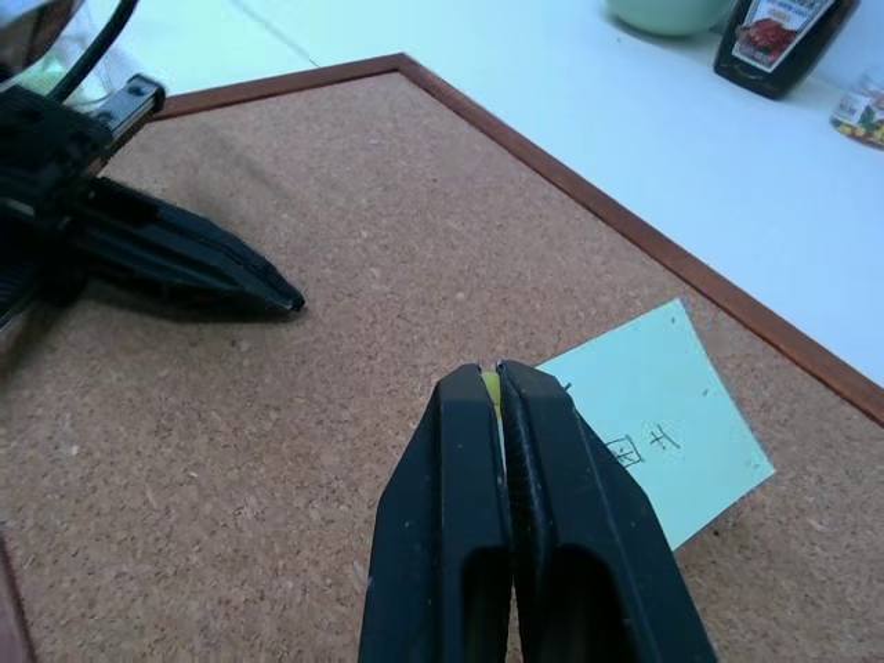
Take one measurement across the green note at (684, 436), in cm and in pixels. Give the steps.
Physical size ≈ 5.5 cm
Edges: (608, 332), (734, 503)
Size in the image = sqrt((734 - 608)^2 + (503 - 332)^2) = 212 px
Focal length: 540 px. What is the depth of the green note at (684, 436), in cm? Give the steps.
Depth = focal length * physical size / size in the image = 540 * 5.5 / 212 = 14.0 cm
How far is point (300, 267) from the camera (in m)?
0.224
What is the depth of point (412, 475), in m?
0.070
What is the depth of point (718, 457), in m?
0.136
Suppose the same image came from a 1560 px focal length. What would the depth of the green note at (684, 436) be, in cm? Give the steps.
Depth = focal length * physical size / size in the image = 1560 * 5.5 / 212 = 40.5 cm
